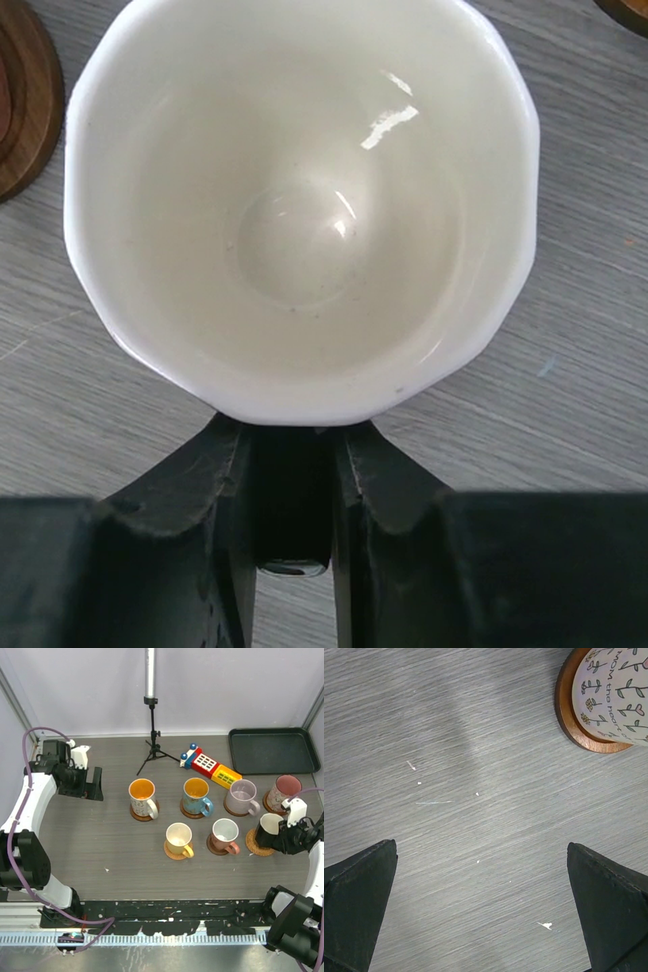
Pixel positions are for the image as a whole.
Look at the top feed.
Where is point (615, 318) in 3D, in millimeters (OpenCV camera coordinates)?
(108, -2, 219)

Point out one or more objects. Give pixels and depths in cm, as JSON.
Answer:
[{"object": "brown wooden coaster", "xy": [18, 122], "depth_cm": 21.3}]

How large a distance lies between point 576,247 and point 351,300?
0.130 metres

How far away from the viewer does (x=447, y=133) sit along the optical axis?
106mm

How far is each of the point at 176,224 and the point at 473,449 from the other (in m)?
0.162

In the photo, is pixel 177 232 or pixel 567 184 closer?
pixel 177 232

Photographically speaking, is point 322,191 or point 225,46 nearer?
point 225,46

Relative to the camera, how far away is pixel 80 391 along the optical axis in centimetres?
23.6

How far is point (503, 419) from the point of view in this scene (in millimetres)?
227

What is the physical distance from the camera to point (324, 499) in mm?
113

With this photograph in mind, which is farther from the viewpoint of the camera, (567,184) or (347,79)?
(567,184)

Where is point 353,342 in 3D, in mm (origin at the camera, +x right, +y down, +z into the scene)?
(6, 4, 114)

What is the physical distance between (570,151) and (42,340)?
215 mm

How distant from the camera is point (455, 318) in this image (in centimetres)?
10.2

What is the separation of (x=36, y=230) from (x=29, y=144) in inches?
1.30

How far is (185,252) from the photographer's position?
0.371 ft

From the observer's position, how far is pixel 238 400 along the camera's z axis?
10.1 centimetres

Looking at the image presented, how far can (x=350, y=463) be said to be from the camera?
0.095 m
